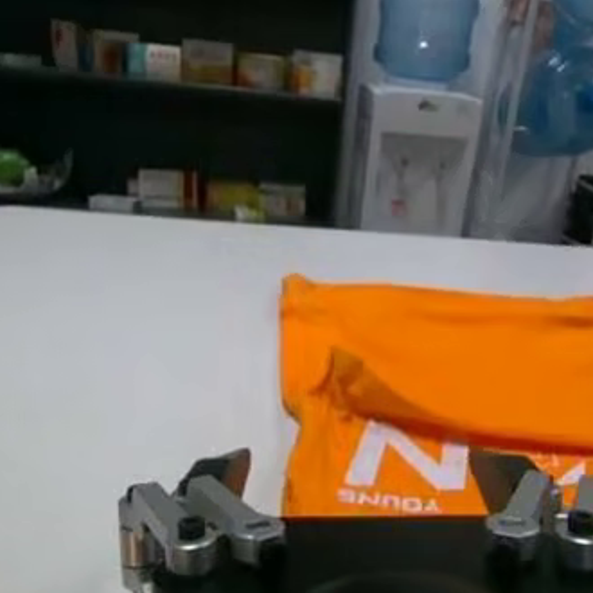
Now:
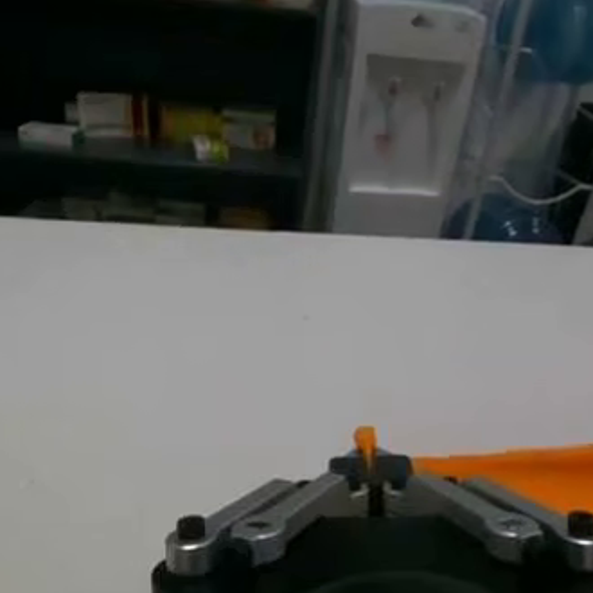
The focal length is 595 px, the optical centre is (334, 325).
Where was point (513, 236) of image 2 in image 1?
hidden
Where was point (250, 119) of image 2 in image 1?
[284, 191]
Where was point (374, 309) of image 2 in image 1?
[348, 265]
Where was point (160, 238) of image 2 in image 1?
[203, 226]
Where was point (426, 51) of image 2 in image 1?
[432, 129]
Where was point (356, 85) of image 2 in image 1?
[373, 158]
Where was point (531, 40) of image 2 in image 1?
[523, 120]
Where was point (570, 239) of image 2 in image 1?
hidden
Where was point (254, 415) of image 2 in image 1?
[257, 305]
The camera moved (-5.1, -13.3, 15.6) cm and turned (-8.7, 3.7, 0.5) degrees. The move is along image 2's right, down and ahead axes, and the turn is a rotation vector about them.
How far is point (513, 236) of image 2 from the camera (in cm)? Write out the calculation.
Match in image 1: hidden, so can't triangulate
Estimated depth ≈ 167.1 cm
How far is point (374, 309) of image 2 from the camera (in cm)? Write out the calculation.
Match in image 1: (348, 265)
Lens distortion: small
Corrected for the turn = (348, 265) rotated by (8.7, -3.7, -0.5) degrees = (308, 172)
Disparity in y = 172 - 309 = -137 px
Pixels from centre = 172 - 325 = -153 px
Depth = (focal length × move down - pixels from centre × move ahead) / disparity = (595 × (-13.3) - (-153) × 15.6) / (-137) = (-7913.5 - (-2386.8)) / (-137) = -5526.7 / (-137) = 40.3 cm
